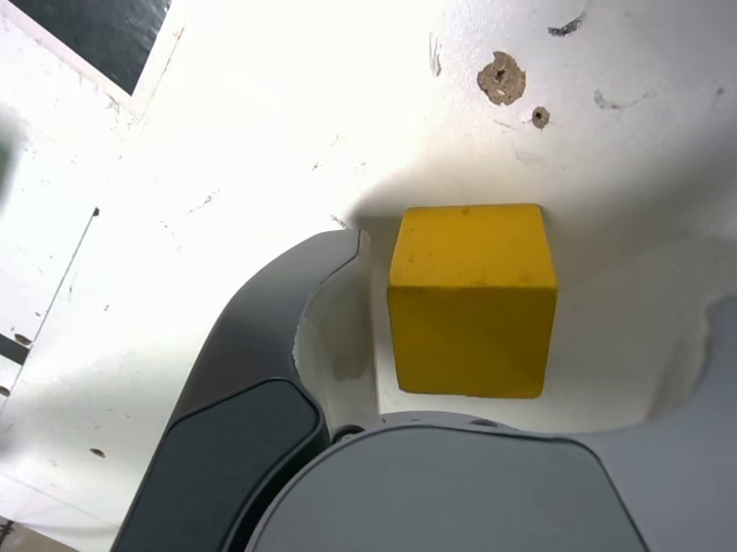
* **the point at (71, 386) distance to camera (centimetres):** 24.7
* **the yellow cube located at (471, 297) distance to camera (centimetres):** 10.7
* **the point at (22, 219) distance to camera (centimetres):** 17.6
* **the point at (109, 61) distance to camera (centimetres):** 13.0
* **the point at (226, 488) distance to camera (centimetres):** 6.0
